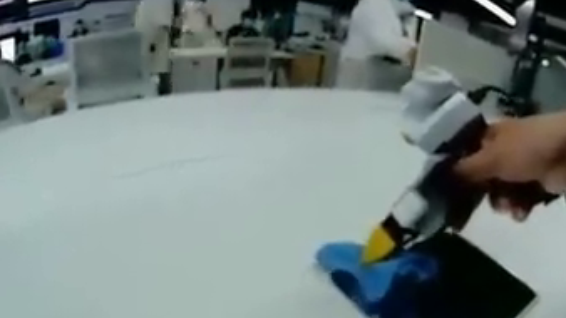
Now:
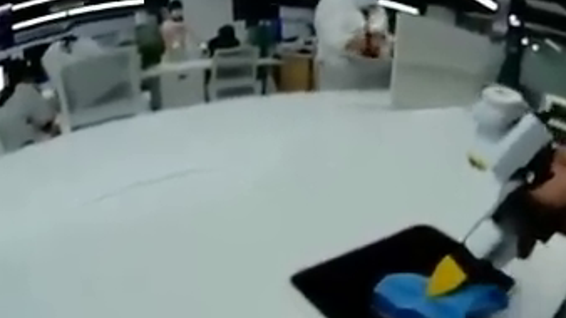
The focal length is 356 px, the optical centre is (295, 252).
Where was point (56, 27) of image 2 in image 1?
[69, 4]
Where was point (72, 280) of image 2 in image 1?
[86, 261]
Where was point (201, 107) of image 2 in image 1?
[212, 95]
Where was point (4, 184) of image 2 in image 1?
[10, 156]
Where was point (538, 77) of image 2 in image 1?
[546, 92]
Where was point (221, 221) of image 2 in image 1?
[245, 211]
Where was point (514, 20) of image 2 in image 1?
[533, 37]
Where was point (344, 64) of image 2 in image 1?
[366, 65]
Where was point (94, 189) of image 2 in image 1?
[108, 168]
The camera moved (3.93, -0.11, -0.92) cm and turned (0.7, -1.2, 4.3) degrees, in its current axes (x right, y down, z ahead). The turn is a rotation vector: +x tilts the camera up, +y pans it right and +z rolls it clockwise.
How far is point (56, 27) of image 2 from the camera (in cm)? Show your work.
Match in image 1: (69, 4)
Lens distortion: too large to triangulate
Depth by eye ~ 370.3 cm
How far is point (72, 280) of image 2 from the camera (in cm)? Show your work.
Match in image 1: (86, 261)
Lens distortion: too large to triangulate
Depth by eye ~ 35.8 cm
